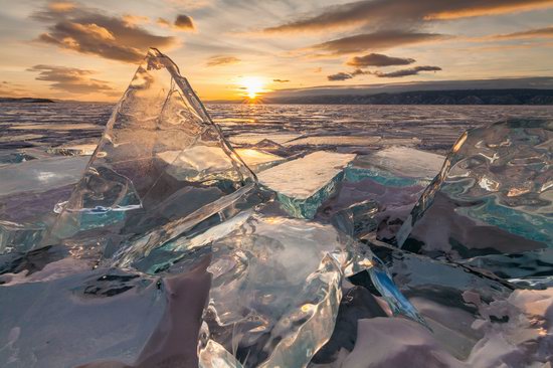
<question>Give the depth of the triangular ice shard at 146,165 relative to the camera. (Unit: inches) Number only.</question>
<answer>78.8</answer>
